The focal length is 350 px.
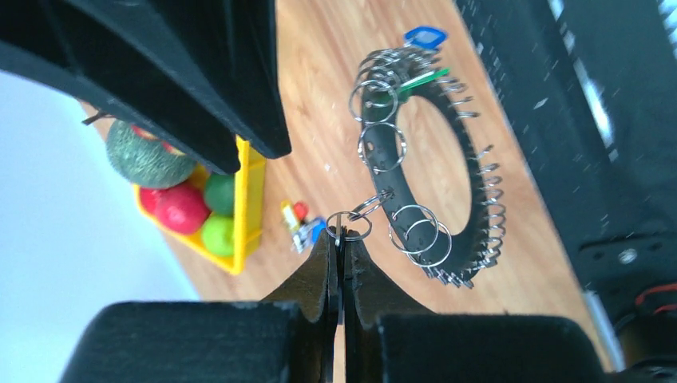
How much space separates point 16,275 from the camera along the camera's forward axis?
0.570 meters

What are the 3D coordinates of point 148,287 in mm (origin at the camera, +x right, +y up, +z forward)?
(-406, -193, 710)

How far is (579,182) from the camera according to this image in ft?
0.989

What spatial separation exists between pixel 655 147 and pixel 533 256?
5.52 inches

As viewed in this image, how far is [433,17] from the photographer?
0.312 m

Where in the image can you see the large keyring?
(467, 171)

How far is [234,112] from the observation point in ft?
0.408

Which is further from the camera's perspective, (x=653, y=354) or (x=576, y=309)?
(x=576, y=309)

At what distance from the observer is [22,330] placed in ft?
1.829

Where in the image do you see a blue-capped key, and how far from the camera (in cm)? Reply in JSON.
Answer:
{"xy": [425, 36], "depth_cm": 31.9}

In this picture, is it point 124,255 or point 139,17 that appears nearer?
point 139,17

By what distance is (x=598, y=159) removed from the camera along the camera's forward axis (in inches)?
11.33

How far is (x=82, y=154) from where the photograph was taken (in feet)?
2.253

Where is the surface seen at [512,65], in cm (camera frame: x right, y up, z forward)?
(14.4, 11.1, 29.4)

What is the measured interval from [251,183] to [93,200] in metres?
0.427

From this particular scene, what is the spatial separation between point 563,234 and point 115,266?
2.478 feet

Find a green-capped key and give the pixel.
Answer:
(423, 80)

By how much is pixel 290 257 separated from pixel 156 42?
1.528ft

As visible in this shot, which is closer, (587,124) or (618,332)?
(587,124)

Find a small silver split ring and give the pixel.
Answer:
[349, 226]

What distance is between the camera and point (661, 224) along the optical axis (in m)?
0.283
